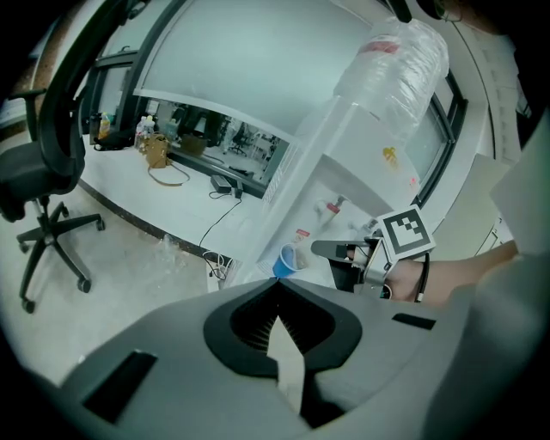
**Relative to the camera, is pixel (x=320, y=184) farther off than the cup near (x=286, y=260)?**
nope

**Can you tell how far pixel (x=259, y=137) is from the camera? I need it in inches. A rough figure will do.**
36 in

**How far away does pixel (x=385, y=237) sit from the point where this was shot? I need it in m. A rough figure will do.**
0.13 m

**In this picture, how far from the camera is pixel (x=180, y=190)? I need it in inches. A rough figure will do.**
21 in

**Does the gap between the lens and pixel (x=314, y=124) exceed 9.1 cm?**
yep

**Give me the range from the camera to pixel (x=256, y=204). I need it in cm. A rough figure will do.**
76 cm

